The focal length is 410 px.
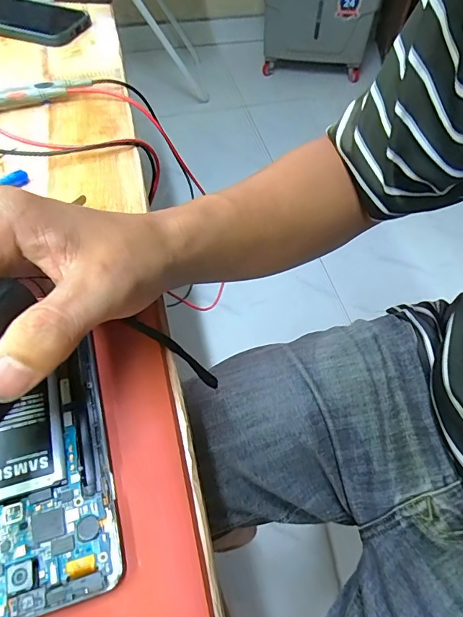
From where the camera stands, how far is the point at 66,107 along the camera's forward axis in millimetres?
402

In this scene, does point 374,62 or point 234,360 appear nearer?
point 234,360

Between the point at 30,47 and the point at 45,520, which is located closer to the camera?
the point at 45,520

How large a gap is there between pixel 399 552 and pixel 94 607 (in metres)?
0.25

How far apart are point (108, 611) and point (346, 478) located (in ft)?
0.79

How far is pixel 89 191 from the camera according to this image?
32.5 centimetres

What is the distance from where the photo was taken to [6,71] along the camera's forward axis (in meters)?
0.52

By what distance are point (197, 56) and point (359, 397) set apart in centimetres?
221.5

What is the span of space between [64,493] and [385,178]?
11.52 inches

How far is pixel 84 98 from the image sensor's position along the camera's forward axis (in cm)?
40.7

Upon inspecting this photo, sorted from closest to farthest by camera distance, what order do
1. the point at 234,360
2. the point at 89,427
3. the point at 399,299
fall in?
1. the point at 89,427
2. the point at 234,360
3. the point at 399,299

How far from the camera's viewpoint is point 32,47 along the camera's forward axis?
486 mm

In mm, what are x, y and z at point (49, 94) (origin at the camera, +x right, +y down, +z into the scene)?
(-169, -198, 402)

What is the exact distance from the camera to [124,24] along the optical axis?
203.3cm

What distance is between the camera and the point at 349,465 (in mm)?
343

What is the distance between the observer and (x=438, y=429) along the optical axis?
1.090 ft

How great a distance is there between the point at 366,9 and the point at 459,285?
1254mm

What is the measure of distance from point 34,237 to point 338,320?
3.679ft

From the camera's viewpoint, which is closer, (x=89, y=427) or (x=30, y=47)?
(x=89, y=427)

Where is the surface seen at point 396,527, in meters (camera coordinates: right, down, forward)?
(0.132, 0.176, 0.311)

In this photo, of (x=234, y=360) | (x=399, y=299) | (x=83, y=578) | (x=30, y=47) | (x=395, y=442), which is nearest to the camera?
(x=83, y=578)

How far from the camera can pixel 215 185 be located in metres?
1.74

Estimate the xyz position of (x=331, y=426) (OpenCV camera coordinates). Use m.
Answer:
(0.086, 0.102, 0.342)
